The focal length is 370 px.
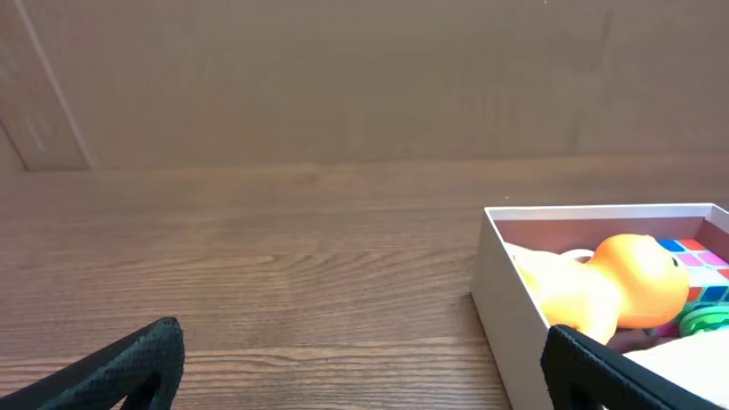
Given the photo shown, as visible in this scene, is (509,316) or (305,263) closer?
(509,316)

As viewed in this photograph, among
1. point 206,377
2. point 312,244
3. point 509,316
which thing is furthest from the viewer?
point 312,244

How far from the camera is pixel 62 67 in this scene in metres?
0.52

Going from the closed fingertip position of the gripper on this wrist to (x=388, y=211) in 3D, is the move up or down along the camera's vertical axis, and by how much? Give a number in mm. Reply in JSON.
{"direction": "up", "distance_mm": 27}

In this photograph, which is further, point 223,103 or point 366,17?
point 223,103

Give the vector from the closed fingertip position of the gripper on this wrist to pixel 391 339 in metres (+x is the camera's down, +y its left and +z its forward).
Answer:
(0.074, -0.021, 0.202)

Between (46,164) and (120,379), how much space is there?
716 mm

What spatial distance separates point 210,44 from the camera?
515mm

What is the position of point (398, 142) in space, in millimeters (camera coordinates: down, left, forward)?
(-101, -52, 594)

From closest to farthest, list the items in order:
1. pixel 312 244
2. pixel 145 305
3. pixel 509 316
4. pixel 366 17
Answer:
pixel 509 316, pixel 145 305, pixel 312 244, pixel 366 17

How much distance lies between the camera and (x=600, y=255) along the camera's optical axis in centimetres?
27.2

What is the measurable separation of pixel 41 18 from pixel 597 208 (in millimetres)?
699

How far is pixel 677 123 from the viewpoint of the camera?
0.59 m

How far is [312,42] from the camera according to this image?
1.696 ft

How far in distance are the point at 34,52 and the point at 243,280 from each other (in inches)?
18.58

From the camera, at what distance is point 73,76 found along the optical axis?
0.53 metres

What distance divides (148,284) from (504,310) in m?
0.33

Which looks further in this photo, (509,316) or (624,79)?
(624,79)

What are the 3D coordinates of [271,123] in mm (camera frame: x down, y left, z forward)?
(-128, 146, 573)

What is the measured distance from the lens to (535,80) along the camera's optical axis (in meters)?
0.55

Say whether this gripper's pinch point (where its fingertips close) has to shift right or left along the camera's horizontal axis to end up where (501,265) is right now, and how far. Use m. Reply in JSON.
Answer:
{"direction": "right", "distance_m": 0.094}

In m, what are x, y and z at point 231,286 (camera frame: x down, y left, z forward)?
(0.077, 0.129, 0.355)

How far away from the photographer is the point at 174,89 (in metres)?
0.54

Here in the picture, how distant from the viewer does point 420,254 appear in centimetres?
39.2

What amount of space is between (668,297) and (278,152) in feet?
1.68

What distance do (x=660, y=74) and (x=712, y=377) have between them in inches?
20.51

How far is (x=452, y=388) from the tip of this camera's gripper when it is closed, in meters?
0.20
